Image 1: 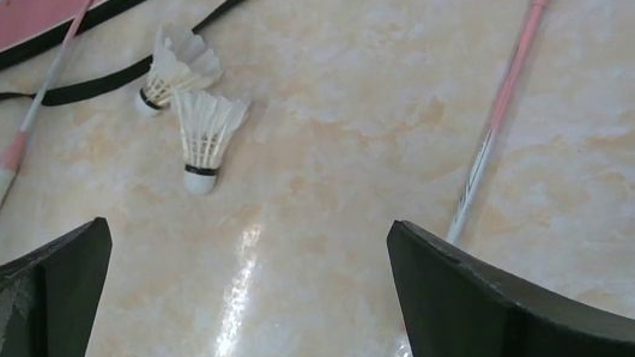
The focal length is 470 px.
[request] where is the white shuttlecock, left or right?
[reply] left
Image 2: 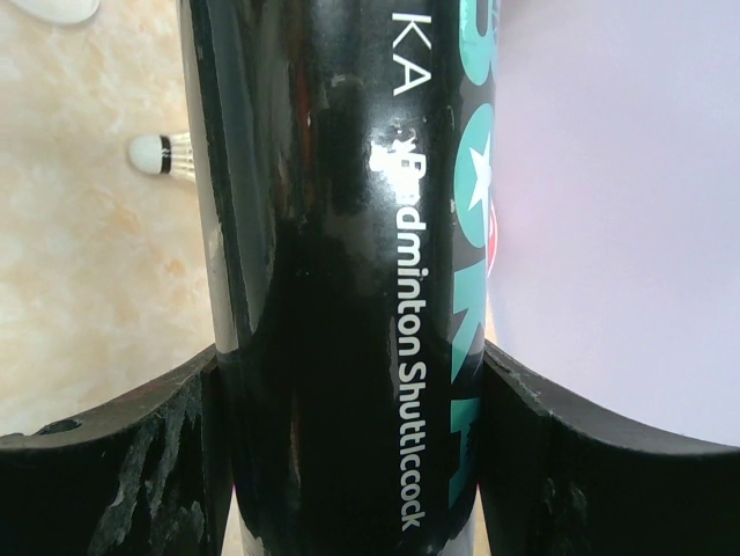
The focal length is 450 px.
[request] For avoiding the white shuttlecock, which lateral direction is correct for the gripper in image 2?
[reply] right
